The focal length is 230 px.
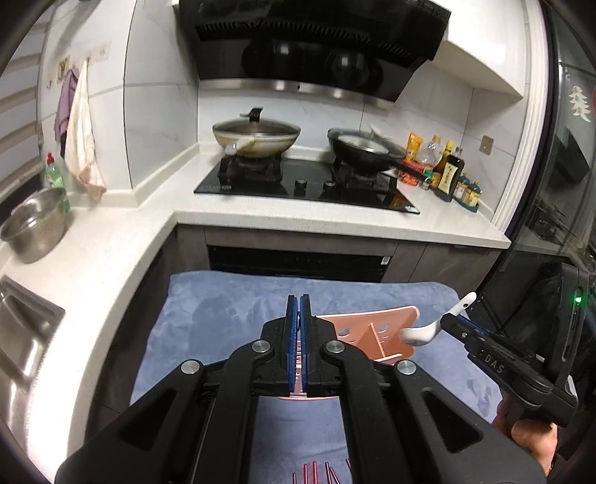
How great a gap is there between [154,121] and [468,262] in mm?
1288

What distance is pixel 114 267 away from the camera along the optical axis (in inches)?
14.02

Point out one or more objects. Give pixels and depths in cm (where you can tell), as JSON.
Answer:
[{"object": "white counter", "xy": [335, 220], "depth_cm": 61.2}, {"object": "steel bowl", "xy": [35, 227]}]

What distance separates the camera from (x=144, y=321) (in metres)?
0.413

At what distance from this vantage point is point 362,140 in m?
0.869

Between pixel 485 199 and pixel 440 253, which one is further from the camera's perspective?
pixel 485 199

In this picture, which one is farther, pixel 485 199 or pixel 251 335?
pixel 485 199

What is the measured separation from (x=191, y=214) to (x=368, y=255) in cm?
54.2

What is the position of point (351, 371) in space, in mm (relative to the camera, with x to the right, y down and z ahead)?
(17, 42, 65)

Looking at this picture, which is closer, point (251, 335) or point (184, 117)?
point (251, 335)

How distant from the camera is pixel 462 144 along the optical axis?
39.46 inches

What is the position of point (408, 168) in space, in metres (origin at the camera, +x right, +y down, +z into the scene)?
(0.329, -0.220, 0.608)

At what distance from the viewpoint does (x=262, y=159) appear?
31.85 inches

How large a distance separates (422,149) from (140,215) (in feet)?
4.149

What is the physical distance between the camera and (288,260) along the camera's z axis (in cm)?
70.2

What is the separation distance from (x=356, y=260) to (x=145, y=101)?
2.719 ft

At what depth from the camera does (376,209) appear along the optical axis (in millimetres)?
702

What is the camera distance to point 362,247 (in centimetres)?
68.2
